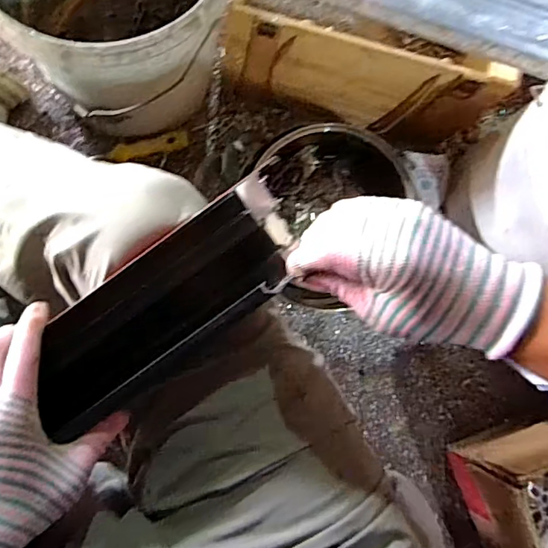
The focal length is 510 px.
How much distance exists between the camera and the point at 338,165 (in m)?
0.800

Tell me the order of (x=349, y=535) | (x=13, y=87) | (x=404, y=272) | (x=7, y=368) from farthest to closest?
1. (x=13, y=87)
2. (x=349, y=535)
3. (x=7, y=368)
4. (x=404, y=272)

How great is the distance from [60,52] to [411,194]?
19.43 inches

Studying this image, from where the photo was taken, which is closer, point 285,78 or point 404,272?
point 404,272

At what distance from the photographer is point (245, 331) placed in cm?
40.7

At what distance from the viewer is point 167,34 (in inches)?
20.14

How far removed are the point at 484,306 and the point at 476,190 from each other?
1.547 feet

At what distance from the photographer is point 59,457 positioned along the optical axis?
348 mm

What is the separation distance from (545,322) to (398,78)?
47.9cm

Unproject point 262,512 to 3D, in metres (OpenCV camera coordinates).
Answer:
(-0.011, 0.177, 0.384)

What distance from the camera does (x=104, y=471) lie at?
1.524 ft

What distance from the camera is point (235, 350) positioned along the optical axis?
408 millimetres

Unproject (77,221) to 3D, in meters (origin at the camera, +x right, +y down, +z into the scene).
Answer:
(-0.174, -0.046, 0.436)

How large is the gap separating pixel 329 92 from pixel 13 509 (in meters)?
0.673

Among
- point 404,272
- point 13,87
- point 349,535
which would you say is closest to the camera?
point 404,272

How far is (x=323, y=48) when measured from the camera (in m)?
0.670

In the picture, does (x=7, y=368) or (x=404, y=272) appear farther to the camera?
(x=7, y=368)

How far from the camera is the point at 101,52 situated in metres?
0.502

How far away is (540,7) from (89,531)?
59.2cm

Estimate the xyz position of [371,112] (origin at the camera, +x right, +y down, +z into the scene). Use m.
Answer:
(0.143, -0.246, 0.799)

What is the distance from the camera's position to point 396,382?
83.9 centimetres

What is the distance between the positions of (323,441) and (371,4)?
0.411 meters
